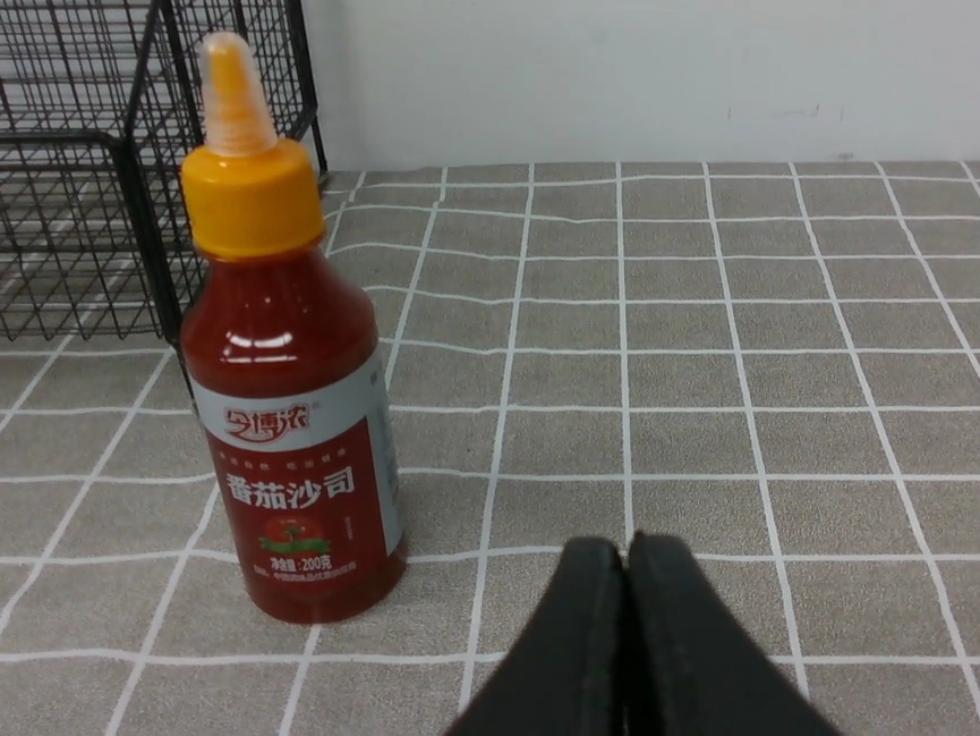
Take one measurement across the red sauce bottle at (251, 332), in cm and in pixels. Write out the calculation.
True size ≈ 5.1 cm
Endpoints: (183, 350), (370, 302)
Size in pixels = sqrt((370 - 183)^2 + (350 - 302)^2) = 193 px
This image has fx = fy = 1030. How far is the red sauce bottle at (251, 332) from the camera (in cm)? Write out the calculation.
Depth = focal length * true size / size in pixels = 1030 * 5.1 / 193 = 27.2 cm
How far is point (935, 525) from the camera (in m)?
0.359
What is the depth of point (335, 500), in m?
0.300
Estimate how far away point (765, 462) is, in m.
0.388
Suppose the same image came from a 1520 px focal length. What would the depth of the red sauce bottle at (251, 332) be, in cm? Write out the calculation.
Depth = focal length * true size / size in pixels = 1520 * 5.1 / 193 = 40.2 cm
